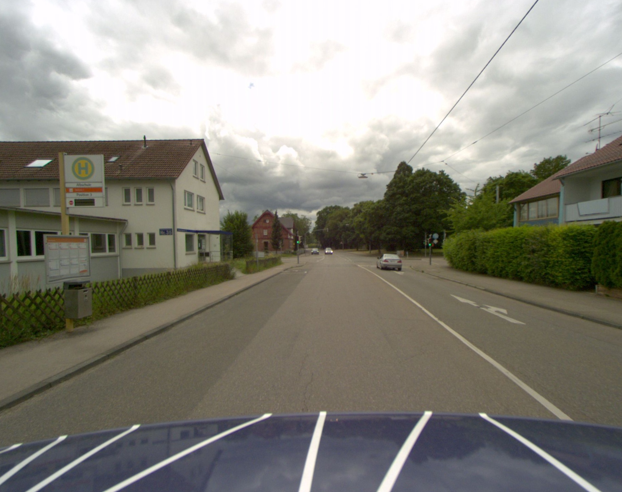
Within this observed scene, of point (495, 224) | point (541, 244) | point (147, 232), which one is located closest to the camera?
point (541, 244)

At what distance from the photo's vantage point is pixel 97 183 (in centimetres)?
612

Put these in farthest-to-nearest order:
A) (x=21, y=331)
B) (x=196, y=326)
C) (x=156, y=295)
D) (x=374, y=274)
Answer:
(x=374, y=274) → (x=156, y=295) → (x=196, y=326) → (x=21, y=331)

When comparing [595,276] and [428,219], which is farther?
[428,219]

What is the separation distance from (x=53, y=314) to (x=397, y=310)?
7901 millimetres

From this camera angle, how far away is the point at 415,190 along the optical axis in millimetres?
59927

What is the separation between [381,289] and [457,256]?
13301mm

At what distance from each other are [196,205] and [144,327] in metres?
19.7

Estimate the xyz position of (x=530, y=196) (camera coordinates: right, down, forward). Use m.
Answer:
(17.92, -4.03, 24.84)

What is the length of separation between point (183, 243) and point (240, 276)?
6170 millimetres

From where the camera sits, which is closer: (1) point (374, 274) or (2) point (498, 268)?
(2) point (498, 268)

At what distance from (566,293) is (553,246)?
1.90 meters

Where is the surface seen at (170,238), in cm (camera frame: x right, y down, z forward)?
(-972, -51, 2219)

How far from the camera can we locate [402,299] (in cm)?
1060

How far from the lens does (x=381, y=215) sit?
210 ft

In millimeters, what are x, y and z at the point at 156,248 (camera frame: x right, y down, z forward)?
(-10714, 187, 22222)

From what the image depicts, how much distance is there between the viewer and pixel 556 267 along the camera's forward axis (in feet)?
39.5

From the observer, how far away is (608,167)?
16706mm

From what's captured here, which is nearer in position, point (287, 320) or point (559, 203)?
point (287, 320)

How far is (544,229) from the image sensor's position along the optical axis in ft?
42.6

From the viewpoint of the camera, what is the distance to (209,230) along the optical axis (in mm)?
28142

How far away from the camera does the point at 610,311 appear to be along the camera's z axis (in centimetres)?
821

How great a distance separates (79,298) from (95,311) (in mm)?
1218
